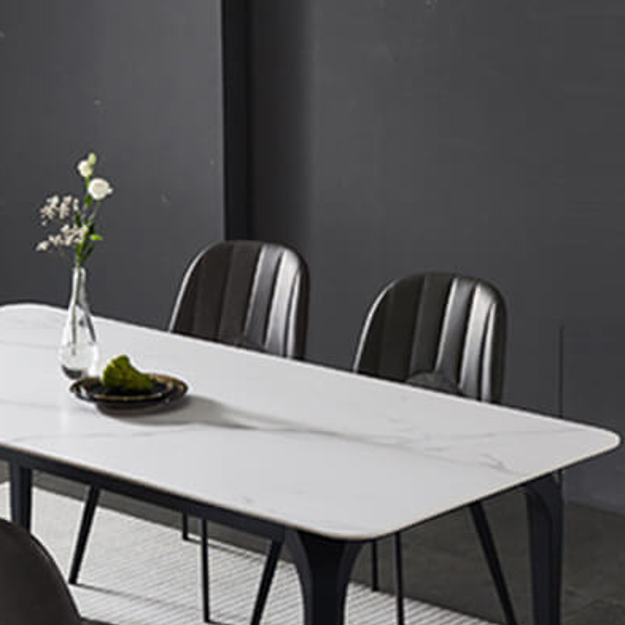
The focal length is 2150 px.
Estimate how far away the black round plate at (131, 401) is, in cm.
420.3
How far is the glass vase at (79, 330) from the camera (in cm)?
439.1
